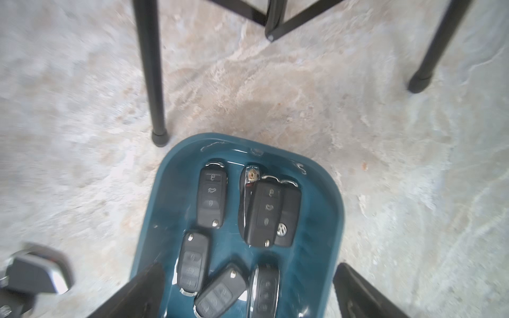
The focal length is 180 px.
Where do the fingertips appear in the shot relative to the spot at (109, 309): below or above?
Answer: Above
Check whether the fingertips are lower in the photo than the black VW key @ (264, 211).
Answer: Yes
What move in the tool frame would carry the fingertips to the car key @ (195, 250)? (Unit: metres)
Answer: Left: 0.062 m, then down: 0.083 m, then forward: 0.080 m
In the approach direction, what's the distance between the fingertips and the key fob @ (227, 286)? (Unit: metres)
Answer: 0.062 m
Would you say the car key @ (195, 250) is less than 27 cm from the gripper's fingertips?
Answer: Yes
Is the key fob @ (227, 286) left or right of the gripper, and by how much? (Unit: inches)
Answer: Left: 1.0 in
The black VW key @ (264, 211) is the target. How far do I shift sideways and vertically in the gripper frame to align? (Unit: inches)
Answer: Right: 0.6 in, then down: 1.3 in
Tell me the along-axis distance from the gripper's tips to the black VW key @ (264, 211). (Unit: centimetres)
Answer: 8.2 cm
